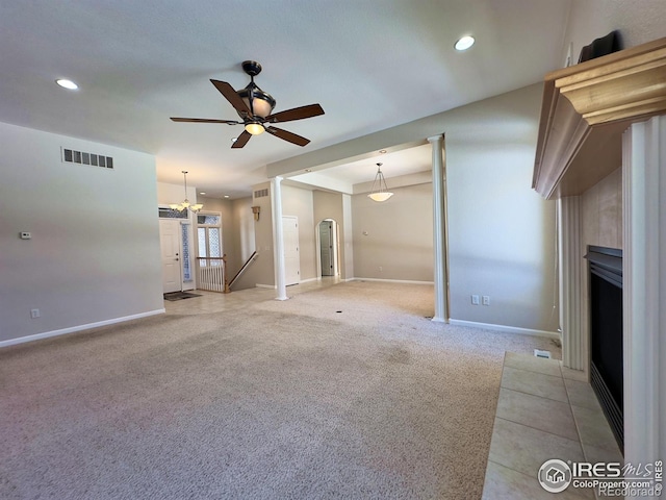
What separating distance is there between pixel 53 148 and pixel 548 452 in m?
6.28

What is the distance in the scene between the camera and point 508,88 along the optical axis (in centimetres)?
318

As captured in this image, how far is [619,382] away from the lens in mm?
1221

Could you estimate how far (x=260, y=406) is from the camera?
6.76 feet

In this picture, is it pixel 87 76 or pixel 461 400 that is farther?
pixel 87 76

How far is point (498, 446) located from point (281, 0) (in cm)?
303

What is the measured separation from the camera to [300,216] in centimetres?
826

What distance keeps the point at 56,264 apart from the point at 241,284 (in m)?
4.66

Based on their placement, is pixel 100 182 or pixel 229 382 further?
pixel 100 182

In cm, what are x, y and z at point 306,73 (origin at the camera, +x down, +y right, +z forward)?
(-180, -27, 275)

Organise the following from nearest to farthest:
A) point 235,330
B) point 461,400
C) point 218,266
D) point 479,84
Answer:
point 461,400, point 479,84, point 235,330, point 218,266

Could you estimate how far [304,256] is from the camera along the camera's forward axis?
27.6ft

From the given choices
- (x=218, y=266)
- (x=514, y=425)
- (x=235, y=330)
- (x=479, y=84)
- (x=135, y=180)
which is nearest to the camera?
(x=514, y=425)

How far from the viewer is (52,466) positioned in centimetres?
156

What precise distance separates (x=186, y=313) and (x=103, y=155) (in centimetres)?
300

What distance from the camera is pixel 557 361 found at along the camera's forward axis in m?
2.03

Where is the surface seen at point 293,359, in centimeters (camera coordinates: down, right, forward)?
(117, -41, 286)

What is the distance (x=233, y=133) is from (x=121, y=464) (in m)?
3.96

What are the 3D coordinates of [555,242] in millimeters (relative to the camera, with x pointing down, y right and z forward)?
(-91, 2579, 3121)

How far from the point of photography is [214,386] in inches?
92.8

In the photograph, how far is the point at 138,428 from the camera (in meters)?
1.86

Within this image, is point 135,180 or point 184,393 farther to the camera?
point 135,180

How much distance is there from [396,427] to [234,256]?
9.42 metres
